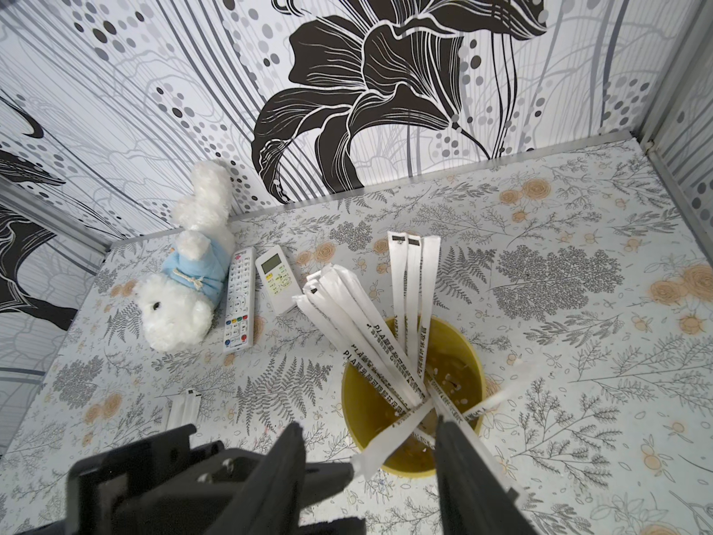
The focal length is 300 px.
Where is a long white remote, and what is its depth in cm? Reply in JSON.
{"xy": [239, 299], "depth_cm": 51.3}
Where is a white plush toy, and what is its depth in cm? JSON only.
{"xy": [180, 294], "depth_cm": 46.6}
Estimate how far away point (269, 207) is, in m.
0.661
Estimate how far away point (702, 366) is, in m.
0.310
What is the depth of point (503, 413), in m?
0.343
